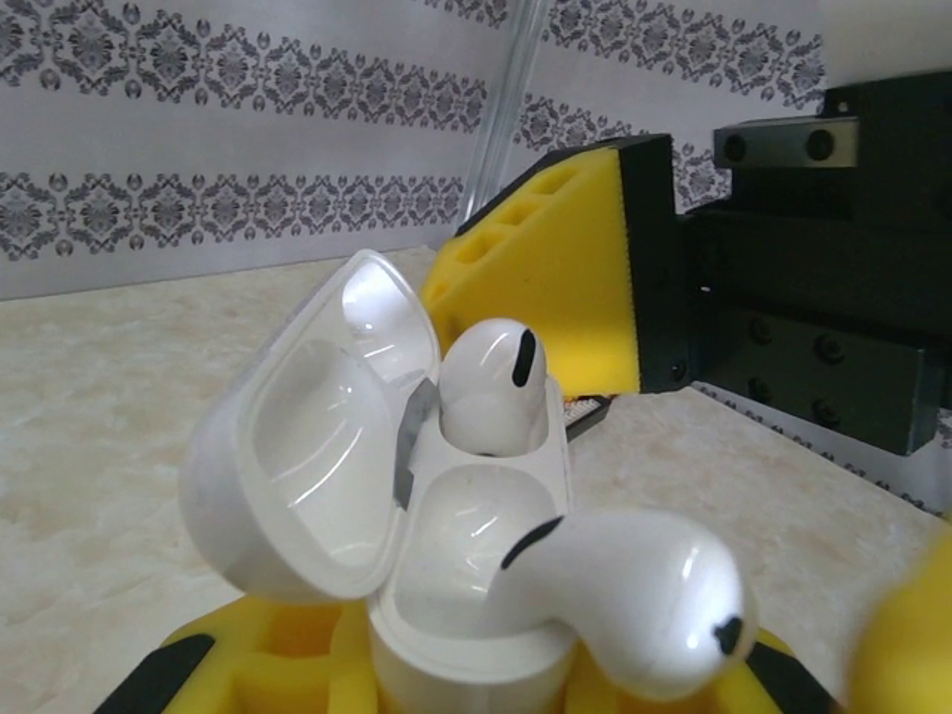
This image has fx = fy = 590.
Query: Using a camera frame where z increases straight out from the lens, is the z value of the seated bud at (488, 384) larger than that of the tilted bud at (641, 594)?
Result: yes
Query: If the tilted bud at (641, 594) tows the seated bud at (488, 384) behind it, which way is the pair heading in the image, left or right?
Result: right
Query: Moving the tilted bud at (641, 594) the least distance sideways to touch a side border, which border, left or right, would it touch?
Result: right
